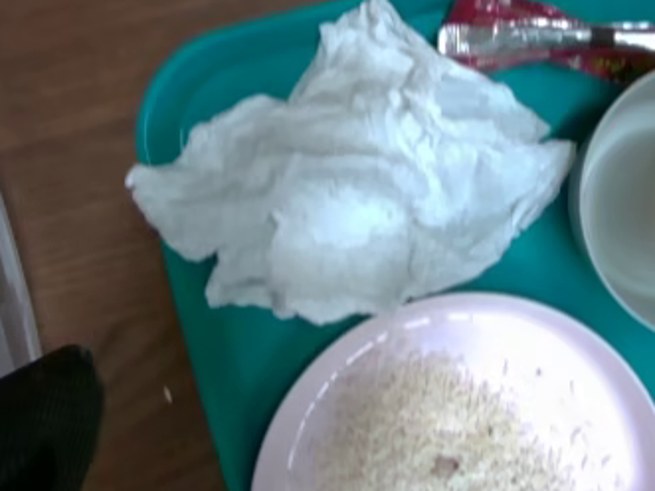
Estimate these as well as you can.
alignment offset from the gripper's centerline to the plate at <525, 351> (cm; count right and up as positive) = 5.2, -13.7
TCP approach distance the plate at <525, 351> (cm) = 15.2
